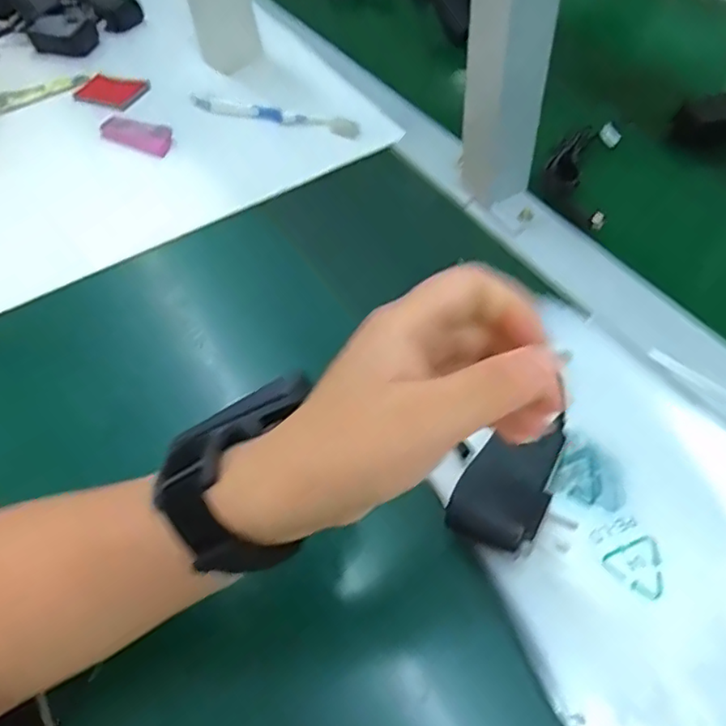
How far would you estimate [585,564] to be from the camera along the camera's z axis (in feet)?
1.01

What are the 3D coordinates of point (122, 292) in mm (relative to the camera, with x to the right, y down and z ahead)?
(-194, -57, 487)

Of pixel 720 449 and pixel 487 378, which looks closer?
pixel 487 378

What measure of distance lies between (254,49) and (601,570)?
599 millimetres

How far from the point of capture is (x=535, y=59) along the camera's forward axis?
16.54 inches

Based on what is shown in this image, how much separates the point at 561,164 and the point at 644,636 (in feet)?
1.25

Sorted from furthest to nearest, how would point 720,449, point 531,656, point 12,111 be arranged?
point 12,111 → point 720,449 → point 531,656

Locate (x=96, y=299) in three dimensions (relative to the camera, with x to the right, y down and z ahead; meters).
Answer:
(-0.214, -0.051, 0.482)

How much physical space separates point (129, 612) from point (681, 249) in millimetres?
762

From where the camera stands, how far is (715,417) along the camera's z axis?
36.4 cm

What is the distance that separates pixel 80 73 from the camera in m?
0.69

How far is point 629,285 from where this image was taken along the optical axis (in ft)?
1.49

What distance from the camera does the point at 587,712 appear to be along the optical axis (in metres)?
0.27

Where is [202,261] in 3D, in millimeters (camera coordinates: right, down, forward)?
(-136, -86, 508)

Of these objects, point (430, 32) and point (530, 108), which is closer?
point (530, 108)

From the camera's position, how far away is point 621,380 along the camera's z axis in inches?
14.68

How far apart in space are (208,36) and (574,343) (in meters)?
0.49

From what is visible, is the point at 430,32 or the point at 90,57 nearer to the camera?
the point at 90,57

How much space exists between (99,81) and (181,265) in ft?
1.05

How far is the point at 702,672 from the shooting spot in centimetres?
28.1

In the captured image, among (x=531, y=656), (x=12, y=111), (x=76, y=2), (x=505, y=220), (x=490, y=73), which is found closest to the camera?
(x=531, y=656)

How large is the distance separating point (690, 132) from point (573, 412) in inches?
12.88

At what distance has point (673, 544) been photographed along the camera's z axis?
0.31 metres
